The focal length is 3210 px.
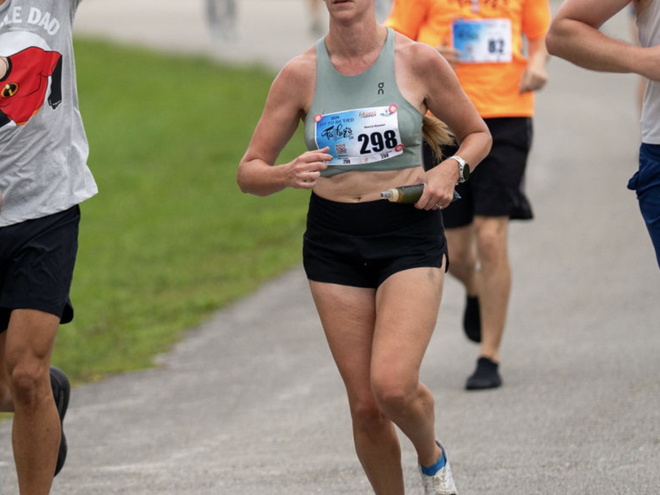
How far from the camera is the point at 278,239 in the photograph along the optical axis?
25.9 meters

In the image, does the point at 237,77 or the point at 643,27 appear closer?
the point at 643,27

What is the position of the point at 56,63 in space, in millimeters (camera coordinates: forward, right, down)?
(11659, -995, -670)

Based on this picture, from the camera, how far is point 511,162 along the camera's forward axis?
1635 centimetres

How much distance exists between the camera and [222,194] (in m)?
30.0

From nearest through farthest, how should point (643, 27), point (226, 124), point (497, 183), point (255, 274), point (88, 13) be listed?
point (643, 27) < point (497, 183) < point (255, 274) < point (226, 124) < point (88, 13)

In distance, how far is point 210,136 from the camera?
35.2 metres

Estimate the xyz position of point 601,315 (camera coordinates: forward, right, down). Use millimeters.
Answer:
(19082, 1606, 403)

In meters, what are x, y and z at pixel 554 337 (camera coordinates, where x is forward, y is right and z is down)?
(18.29, 1.28, 0.51)

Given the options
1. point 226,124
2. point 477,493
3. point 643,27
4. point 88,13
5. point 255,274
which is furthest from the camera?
point 88,13

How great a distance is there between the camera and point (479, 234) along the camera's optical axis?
1630 cm

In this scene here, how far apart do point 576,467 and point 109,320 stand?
28.3ft

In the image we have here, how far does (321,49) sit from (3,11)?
4.05ft

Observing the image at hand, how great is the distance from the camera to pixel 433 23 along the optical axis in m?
16.5

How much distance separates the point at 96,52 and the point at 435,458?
124ft

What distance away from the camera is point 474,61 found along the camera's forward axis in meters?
16.3

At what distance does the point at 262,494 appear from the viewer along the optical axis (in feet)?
43.3

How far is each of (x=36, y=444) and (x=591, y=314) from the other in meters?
8.08

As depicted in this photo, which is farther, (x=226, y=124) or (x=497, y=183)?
(x=226, y=124)

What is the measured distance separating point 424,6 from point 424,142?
15.9ft

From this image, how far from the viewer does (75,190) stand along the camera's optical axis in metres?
11.7

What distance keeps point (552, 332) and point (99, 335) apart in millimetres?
3538

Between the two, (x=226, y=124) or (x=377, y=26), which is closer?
(x=377, y=26)
